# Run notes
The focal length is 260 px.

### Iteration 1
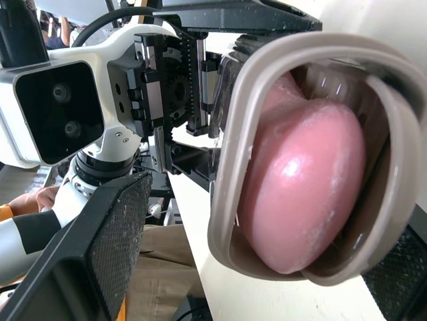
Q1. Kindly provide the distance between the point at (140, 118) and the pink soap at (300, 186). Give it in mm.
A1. 107


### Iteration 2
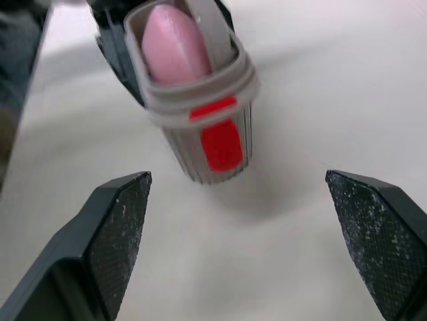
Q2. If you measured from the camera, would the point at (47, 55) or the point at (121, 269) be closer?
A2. point at (121, 269)

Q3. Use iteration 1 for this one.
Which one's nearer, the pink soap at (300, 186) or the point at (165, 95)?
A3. pink soap at (300, 186)

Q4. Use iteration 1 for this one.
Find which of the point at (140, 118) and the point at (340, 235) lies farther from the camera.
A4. point at (140, 118)


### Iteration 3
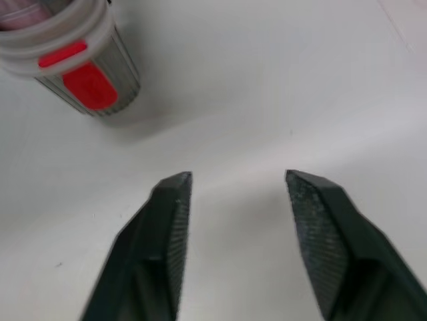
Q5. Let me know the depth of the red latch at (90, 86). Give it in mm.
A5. 114

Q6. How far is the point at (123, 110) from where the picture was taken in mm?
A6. 159

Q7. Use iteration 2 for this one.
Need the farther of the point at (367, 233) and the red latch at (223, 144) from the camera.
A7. red latch at (223, 144)

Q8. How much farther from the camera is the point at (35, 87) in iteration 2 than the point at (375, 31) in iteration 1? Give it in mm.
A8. 184

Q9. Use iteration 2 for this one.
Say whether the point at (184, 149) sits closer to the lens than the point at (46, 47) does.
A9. yep

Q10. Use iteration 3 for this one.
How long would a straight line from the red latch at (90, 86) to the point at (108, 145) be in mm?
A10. 46

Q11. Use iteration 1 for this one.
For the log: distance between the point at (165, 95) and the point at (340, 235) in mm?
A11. 107

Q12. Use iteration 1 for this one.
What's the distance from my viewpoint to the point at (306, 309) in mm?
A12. 152

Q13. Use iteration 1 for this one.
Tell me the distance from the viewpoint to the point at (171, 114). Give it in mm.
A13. 152

